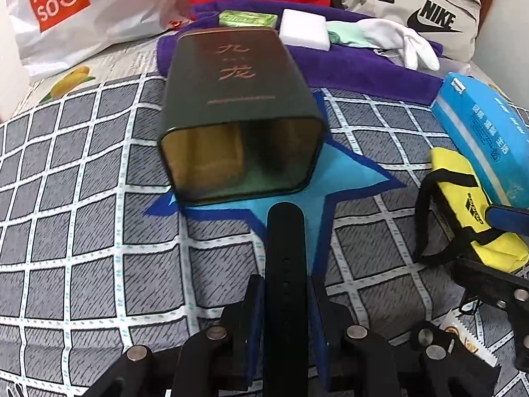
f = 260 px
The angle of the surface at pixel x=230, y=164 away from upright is 3 deg.
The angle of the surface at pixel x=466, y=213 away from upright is 74 deg.
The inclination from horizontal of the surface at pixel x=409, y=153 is 0 deg.
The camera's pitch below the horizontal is 56 deg.
